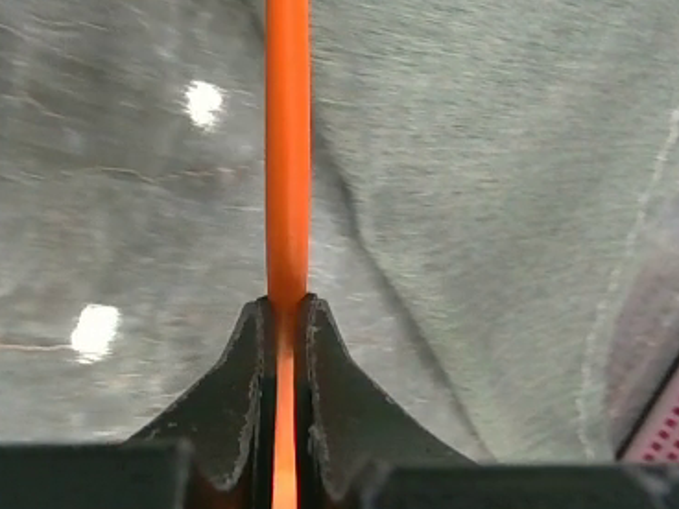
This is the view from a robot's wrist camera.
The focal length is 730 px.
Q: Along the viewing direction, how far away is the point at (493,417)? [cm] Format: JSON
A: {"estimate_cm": 39.6}
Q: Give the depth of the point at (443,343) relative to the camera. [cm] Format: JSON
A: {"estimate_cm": 32.3}
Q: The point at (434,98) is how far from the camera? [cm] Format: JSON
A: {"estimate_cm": 24.6}
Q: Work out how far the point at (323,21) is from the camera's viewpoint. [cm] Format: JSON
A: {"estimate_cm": 19.9}
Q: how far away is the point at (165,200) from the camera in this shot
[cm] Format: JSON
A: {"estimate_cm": 19.1}
